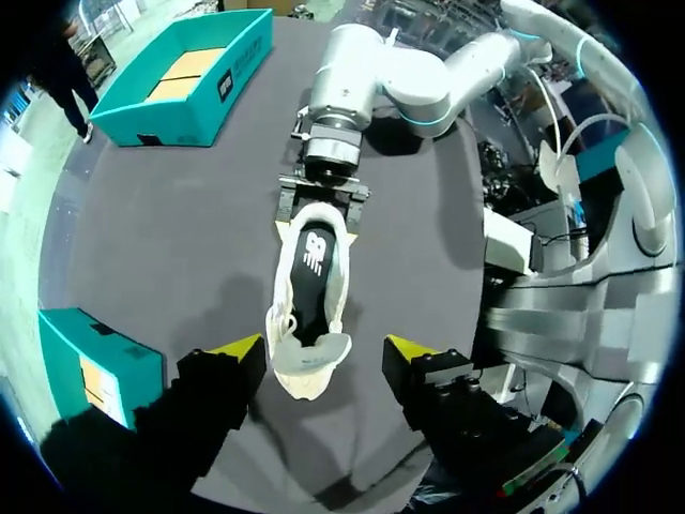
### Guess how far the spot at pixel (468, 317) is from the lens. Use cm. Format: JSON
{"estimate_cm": 40.9}

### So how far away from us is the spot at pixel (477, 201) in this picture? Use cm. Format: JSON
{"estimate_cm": 45.0}

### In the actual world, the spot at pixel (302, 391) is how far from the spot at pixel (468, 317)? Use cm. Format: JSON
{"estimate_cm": 35.9}

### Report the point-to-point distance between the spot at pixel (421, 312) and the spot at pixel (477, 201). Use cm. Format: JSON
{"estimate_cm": 30.0}

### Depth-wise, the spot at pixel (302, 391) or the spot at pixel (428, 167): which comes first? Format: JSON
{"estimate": "spot at pixel (302, 391)"}

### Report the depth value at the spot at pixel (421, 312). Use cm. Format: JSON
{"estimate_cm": 39.1}

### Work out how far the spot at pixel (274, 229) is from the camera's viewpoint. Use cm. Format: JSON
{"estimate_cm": 36.2}

